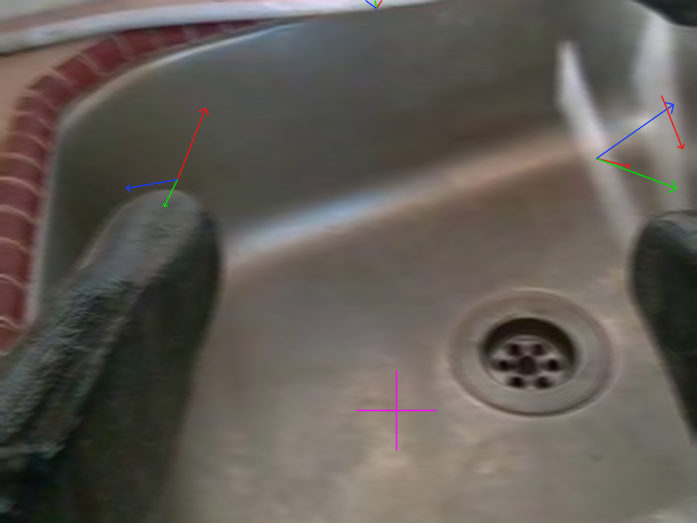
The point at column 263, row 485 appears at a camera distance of 31.9 cm.
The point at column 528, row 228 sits 42.5 cm from the camera.
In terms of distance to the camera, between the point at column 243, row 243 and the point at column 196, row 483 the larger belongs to the point at column 243, row 243.
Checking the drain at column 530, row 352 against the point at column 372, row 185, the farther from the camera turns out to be the point at column 372, row 185.
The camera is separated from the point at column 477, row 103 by 42.1 cm.
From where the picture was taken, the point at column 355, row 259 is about 42.2 cm away.
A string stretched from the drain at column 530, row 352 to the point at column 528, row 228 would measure 9.1 cm.
